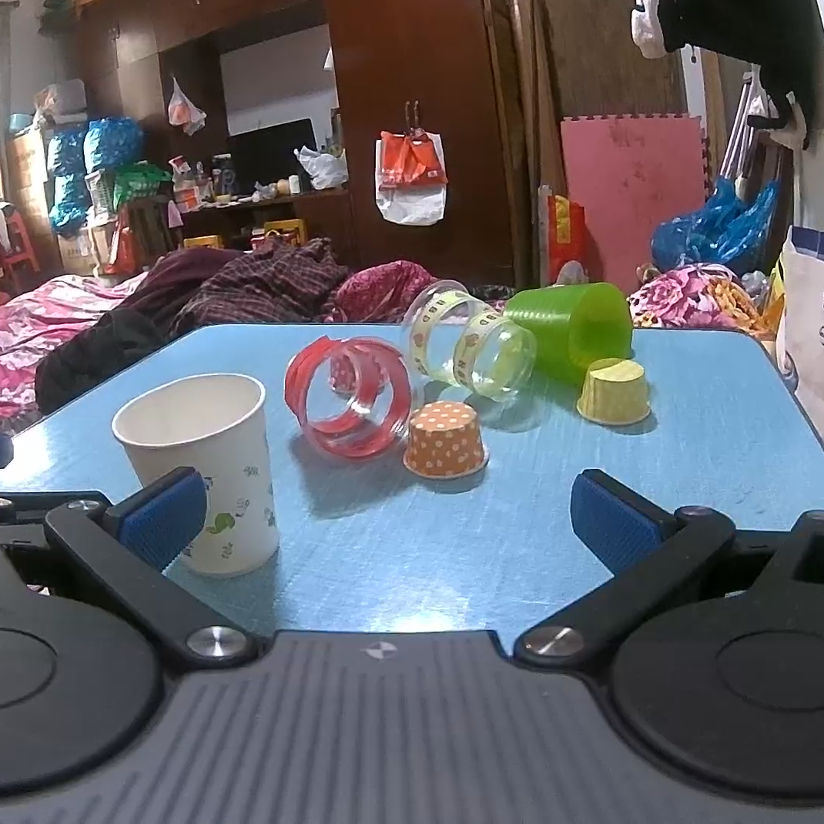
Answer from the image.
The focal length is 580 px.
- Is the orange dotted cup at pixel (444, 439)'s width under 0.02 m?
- nope
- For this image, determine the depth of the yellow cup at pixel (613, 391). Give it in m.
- 0.334 m
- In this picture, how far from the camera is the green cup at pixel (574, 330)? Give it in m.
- 0.375 m
